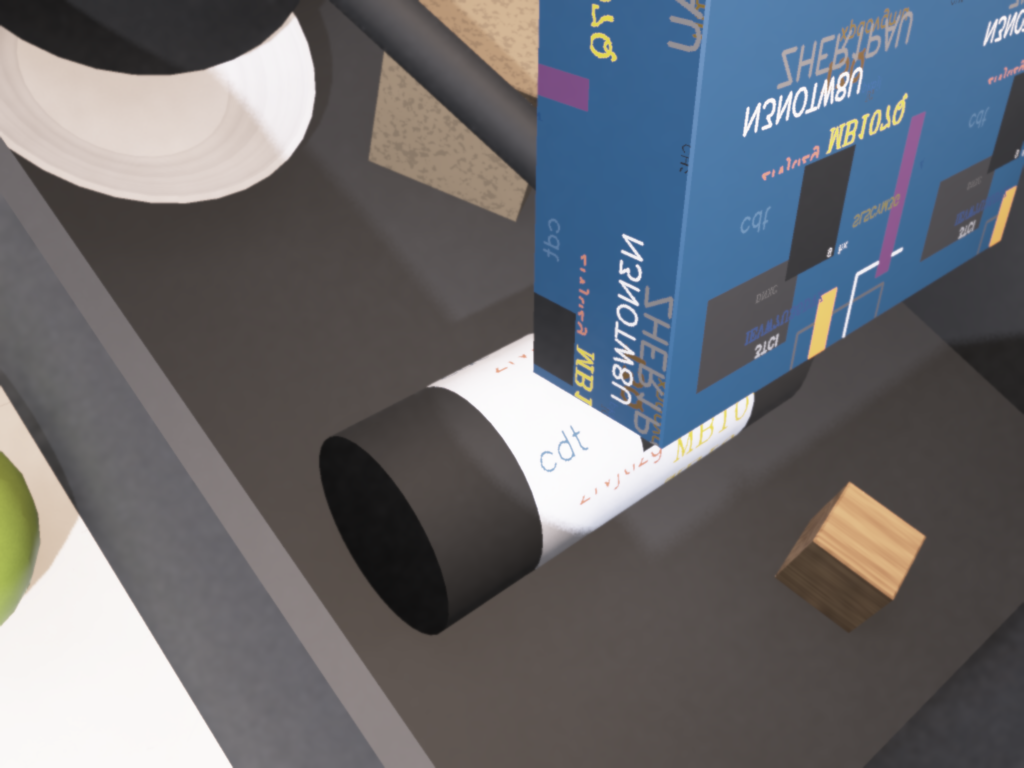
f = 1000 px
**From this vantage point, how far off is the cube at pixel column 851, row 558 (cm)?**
roughly 37.9 cm

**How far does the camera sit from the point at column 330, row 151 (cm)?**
roughly 49.1 cm

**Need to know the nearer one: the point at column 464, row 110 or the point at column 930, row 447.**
the point at column 464, row 110

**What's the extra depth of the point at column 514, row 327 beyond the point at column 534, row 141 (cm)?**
roughly 10.5 cm

